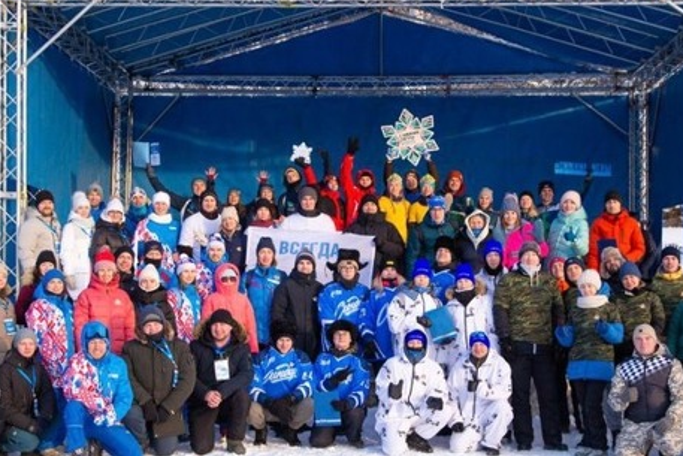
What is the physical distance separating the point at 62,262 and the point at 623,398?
446 cm

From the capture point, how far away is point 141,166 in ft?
49.1

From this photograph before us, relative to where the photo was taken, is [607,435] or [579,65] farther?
[579,65]

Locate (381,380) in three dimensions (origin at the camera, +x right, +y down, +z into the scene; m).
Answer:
(0.28, 1.04, 8.30)

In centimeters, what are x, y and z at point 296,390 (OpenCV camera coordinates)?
(-31, 112, 834)

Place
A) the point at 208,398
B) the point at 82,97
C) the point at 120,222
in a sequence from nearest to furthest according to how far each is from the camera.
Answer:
the point at 208,398 → the point at 120,222 → the point at 82,97

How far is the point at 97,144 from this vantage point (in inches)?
547

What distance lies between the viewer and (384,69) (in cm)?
1484

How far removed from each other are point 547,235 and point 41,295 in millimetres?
4745

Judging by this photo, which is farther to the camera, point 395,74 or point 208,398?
point 395,74

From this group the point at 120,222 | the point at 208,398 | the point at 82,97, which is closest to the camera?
the point at 208,398

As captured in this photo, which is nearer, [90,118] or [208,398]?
[208,398]

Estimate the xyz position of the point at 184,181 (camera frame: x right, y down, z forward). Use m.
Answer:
(-1.96, -0.58, 15.10)

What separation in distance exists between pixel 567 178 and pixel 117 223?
689 cm

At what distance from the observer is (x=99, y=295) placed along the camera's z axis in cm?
819

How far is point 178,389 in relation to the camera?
7.94 metres

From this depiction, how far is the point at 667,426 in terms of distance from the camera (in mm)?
7457

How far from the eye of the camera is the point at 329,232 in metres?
10.4

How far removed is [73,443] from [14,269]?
292cm

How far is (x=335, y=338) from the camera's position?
855cm

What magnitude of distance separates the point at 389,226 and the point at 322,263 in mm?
659

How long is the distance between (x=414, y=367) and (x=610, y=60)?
7.37 metres

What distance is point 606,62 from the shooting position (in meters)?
14.6
